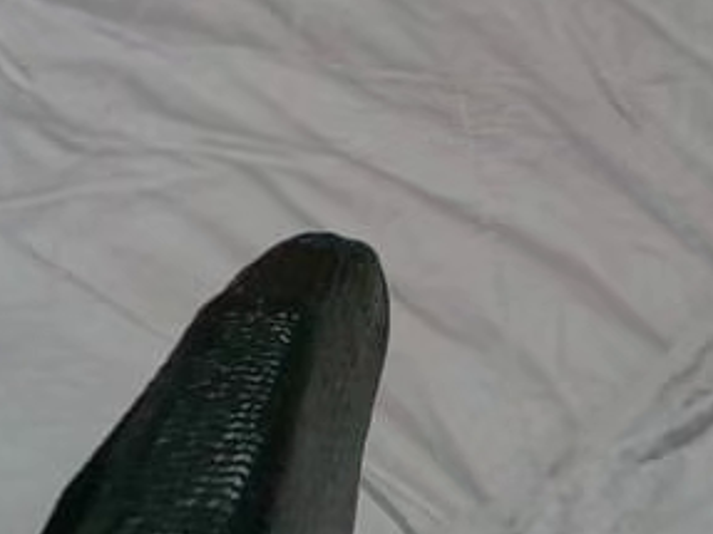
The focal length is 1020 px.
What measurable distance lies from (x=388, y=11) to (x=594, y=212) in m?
0.257

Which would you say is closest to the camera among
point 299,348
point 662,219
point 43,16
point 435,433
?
point 299,348

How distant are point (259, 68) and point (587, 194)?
23.2 cm

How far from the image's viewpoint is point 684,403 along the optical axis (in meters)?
0.385

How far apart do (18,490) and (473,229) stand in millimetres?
244

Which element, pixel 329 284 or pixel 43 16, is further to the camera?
pixel 43 16

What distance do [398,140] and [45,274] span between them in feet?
0.678

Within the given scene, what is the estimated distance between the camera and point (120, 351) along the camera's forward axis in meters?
0.465

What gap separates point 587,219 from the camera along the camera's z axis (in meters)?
0.532

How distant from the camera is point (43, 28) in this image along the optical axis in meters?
0.675

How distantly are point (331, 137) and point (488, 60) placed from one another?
139 millimetres

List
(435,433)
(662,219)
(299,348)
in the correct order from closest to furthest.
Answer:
(299,348), (435,433), (662,219)

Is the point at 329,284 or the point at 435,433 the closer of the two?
the point at 329,284

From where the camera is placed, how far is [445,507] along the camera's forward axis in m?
0.396

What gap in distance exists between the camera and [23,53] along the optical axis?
653mm

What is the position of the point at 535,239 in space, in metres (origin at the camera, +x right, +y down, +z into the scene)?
(0.094, -0.014, 0.520)

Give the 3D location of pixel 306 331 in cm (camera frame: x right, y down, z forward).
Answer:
(-0.3, 0.5, 7.7)

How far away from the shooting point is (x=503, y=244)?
519 mm

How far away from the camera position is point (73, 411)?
44.1 cm

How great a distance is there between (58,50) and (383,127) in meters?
0.216

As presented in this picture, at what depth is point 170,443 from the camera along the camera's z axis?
68 millimetres

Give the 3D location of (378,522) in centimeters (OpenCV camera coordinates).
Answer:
(1.0, 9.8, 39.6)

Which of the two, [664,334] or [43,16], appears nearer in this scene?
[664,334]
